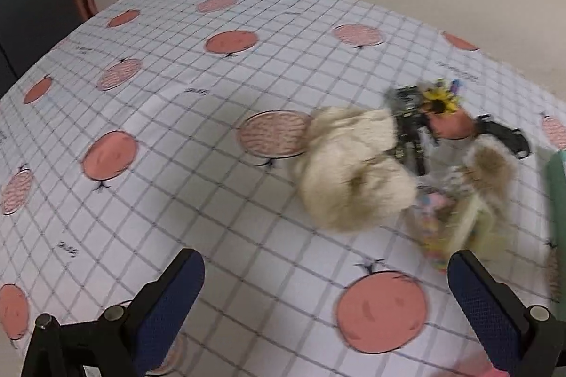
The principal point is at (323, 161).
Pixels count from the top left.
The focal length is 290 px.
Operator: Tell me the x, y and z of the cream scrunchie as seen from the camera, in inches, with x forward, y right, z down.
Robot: [7.9, 0.8, 0.5]
